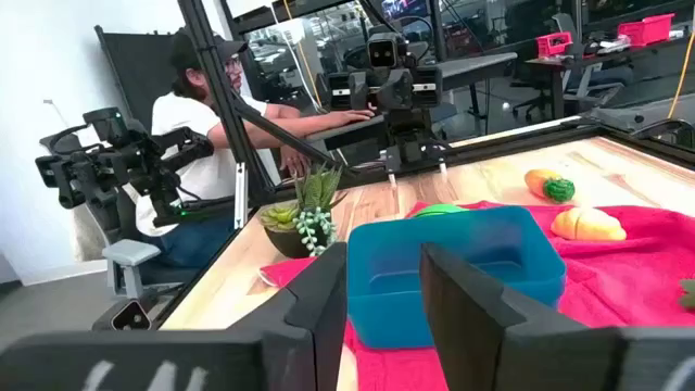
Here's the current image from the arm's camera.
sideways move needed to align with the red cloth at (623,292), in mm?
225 mm right.

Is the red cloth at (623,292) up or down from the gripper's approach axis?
Down.

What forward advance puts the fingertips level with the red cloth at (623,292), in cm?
16.2 cm.

